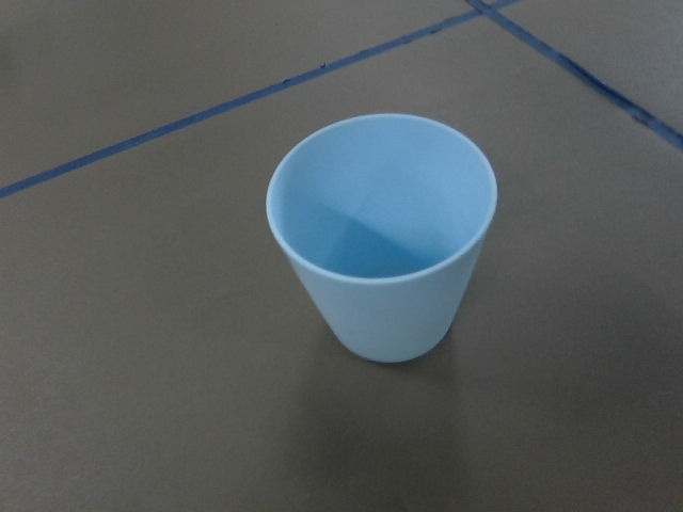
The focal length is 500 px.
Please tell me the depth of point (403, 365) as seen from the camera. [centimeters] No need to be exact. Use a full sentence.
From the viewpoint of this photo, point (403, 365) is 22 centimeters away.
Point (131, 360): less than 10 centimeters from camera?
no
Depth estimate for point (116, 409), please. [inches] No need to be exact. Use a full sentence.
In this image, the depth of point (116, 409) is roughly 9 inches.
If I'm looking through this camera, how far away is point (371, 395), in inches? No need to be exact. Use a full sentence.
Measured from the camera, point (371, 395) is 8 inches away.
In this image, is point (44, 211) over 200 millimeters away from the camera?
yes
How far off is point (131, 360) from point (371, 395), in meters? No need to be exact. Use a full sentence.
The 3D distance between point (371, 395) and point (131, 360) comes to 0.12 meters.
